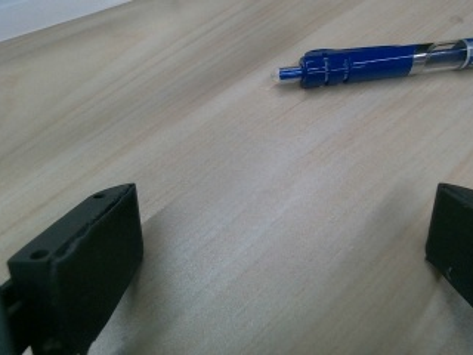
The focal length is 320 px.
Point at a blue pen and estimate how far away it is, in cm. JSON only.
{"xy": [330, 67], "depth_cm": 12.4}
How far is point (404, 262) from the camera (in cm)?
9.8
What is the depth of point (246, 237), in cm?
10.2
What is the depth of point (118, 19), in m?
0.150
